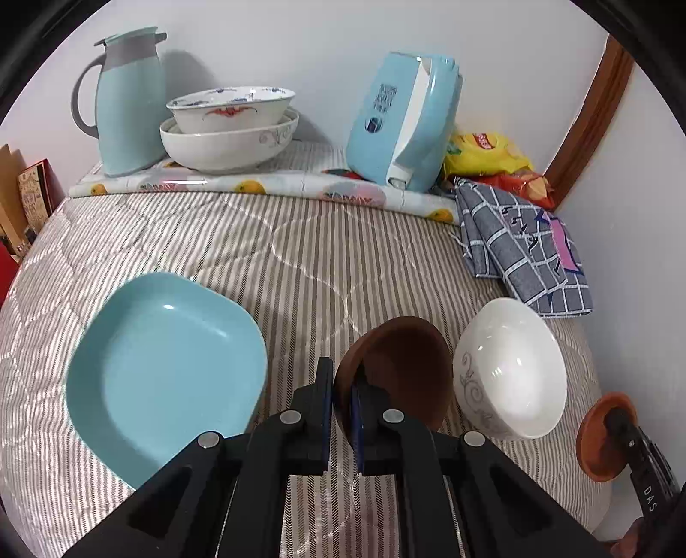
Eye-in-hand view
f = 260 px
From the viewpoint of this photo, the spot at (369, 74) is 32 cm away.
The depth of the spot at (295, 490) is 14 cm.
The distance separating the spot at (295, 490) and the spot at (369, 74) is roughly 53 cm.
